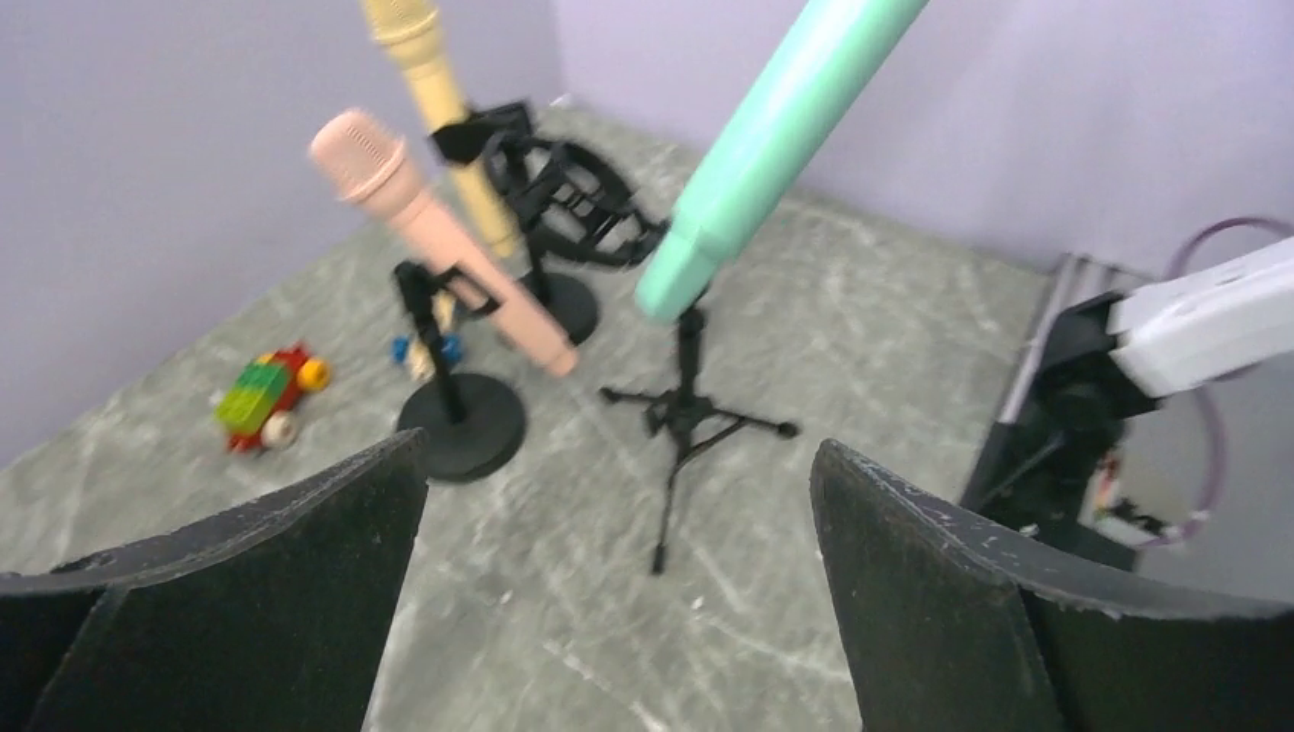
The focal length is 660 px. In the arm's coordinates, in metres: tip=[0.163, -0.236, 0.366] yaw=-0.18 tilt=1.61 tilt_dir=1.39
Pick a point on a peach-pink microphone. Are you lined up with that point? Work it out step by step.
Peach-pink microphone: at (357, 148)
Where the gripper would land if lowered straight down: below the picture
Gap right in the picture ≈ -0.161 m
Gap up in the picture ≈ 0.251 m
Picture right, in the arm's axes = (cos(yaw), sin(yaw)) = (cos(-0.18), sin(-0.18)) = (0.984, -0.179)
Picture up, in the arm's axes = (-sin(yaw), cos(yaw)) = (0.179, 0.984)
Move = gap right × picture right + gap up × picture up = -0.161 × (0.984, -0.179) + 0.251 × (0.179, 0.984) = (-0.113, 0.276) m
New position = tip + move = (0.163, -0.236) + (-0.113, 0.276) = (0.050, 0.040) m
Length of the move = √((-0.113)² + 0.276²) = 0.298 m
Lined up (within 0.02 m)? 0.298 ≥ 0.02, so no
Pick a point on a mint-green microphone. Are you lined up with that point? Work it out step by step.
Mint-green microphone: at (847, 31)
Where the gripper would land if lowered straight down: below the picture
Gap right in the picture ≈ 0.069 m
Gap up in the picture ≈ 0.134 m
Picture right, in the arm's axes = (cos(yaw), sin(yaw)) = (cos(-0.18), sin(-0.18)) = (0.984, -0.179)
Picture up, in the arm's axes = (-sin(yaw), cos(yaw)) = (0.179, 0.984)
Move = gap right × picture right + gap up × picture up = 0.069 × (0.984, -0.179) + 0.134 × (0.179, 0.984) = (0.092, 0.120) m
New position = tip + move = (0.163, -0.236) + (0.092, 0.120) = (0.255, -0.116) m
Length of the move = √(0.092² + 0.120²) = 0.151 m
Lined up (within 0.02 m)? 0.151 ≥ 0.02, so no
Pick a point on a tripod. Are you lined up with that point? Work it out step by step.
Tripod: at (676, 412)
Where the gripper would land if lowered straight down: below the picture
Gap right in the picture ≈ 0.023 m
Gap up in the picture ≈ 0.220 m
Picture right, in the arm's axes = (cos(yaw), sin(yaw)) = (cos(-0.18), sin(-0.18)) = (0.984, -0.179)
Picture up, in the arm's axes = (-sin(yaw), cos(yaw)) = (0.179, 0.984)
Move = gap right × picture right + gap up × picture up = 0.023 × (0.984, -0.179) + 0.220 × (0.179, 0.984) = (0.062, 0.212) m
New position = tip + move = (0.163, -0.236) + (0.062, 0.212) = (0.225, -0.024) m
Length of the move = √(0.062² + 0.212²) = 0.221 m
Lined up (within 0.02 m)? 0.221 ≥ 0.02, so no
